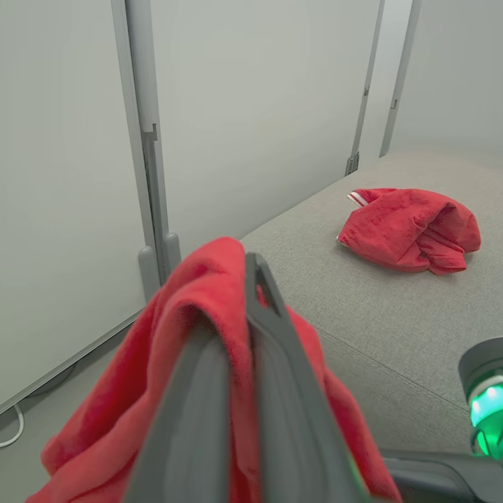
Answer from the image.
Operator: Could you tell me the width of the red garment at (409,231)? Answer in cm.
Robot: 11.0 cm
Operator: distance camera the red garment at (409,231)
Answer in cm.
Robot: 44.3 cm
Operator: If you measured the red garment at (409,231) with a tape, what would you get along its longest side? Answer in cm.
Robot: 18.6 cm
